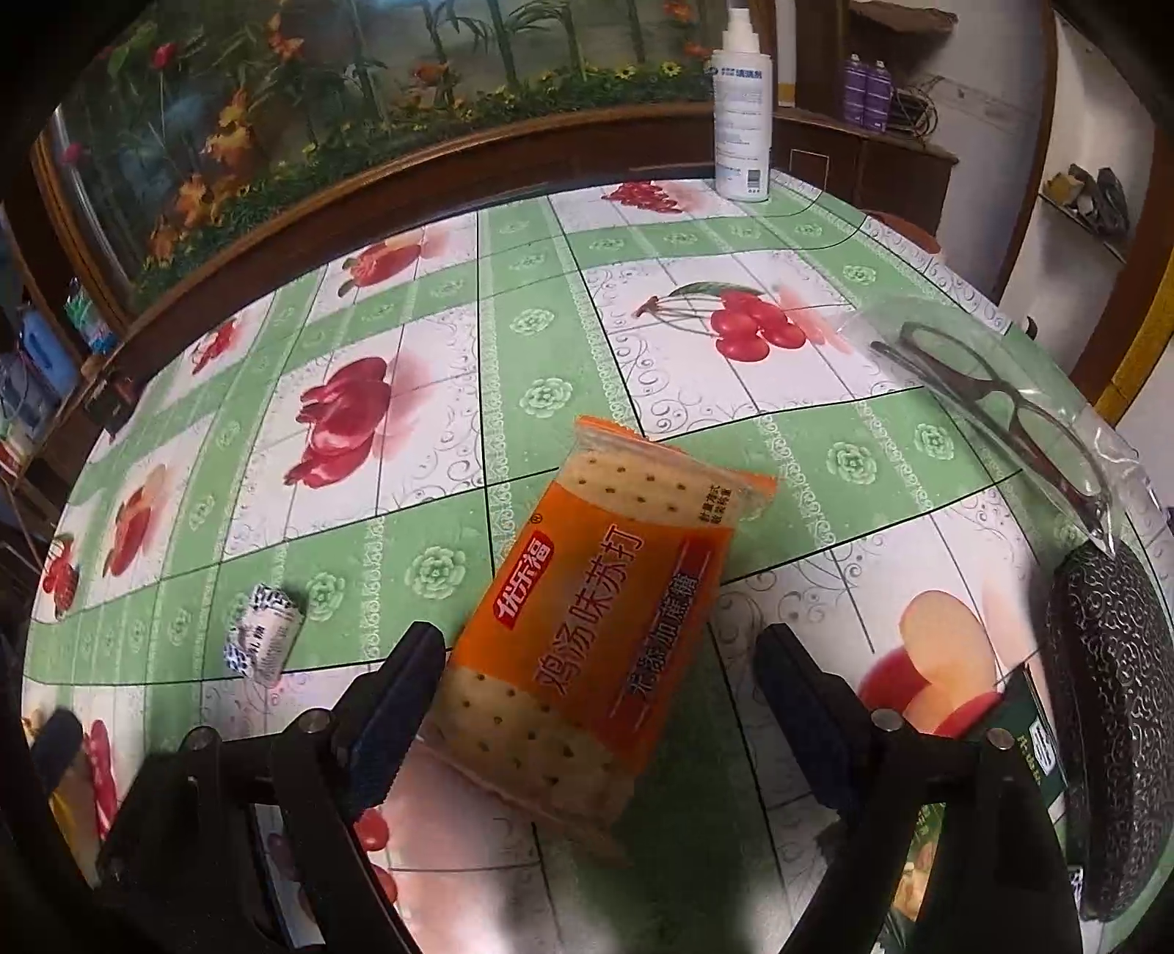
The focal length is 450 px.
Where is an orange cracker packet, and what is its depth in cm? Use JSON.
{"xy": [593, 630], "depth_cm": 10.7}
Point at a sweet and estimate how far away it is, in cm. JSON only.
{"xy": [263, 642], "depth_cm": 11.8}
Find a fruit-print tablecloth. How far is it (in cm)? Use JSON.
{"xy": [543, 396], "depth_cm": 18.2}
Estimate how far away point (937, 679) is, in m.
0.103
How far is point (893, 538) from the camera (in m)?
0.130
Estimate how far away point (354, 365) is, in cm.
21.7
